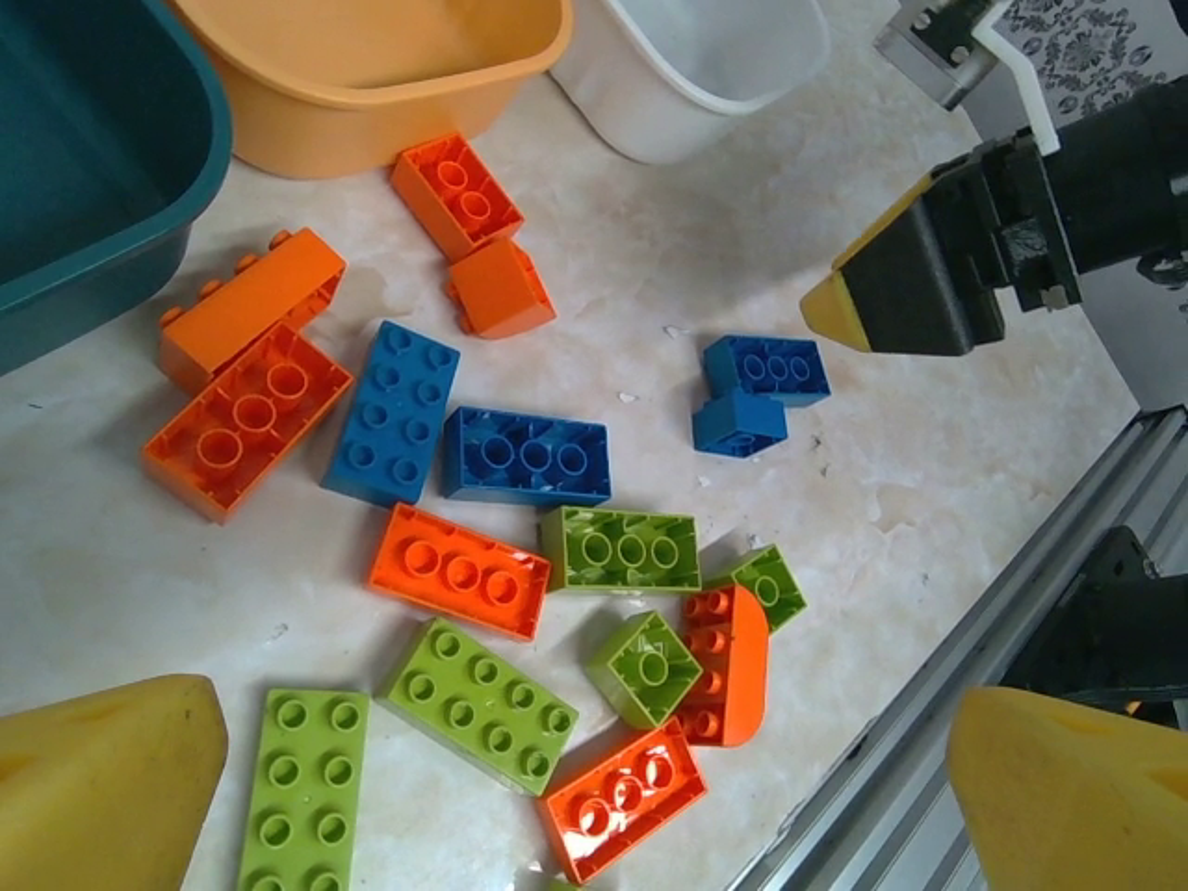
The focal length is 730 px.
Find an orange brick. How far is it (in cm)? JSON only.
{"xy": [286, 286], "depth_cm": 24.5}
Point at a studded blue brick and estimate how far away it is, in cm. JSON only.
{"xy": [390, 435], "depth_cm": 25.9}
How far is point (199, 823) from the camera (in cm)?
9.1
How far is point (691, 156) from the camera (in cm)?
42.2
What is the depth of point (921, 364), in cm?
46.9
